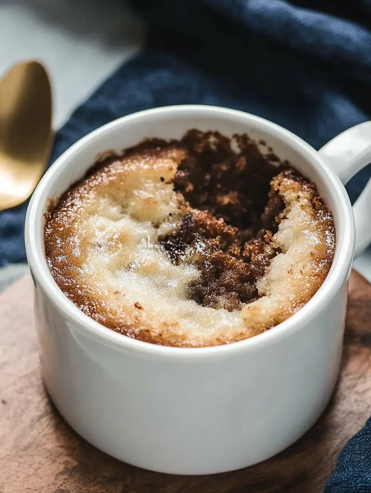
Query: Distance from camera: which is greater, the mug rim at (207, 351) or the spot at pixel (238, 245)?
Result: The spot at pixel (238, 245).
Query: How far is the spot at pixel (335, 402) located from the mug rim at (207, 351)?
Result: 6.9 centimetres.
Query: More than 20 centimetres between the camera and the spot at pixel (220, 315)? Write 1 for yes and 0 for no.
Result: 1
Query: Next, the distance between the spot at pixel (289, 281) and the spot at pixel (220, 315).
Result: 2.1 centimetres.
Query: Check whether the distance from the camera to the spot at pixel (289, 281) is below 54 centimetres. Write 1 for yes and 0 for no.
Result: 1
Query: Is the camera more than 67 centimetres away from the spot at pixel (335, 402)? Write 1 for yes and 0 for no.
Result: 0
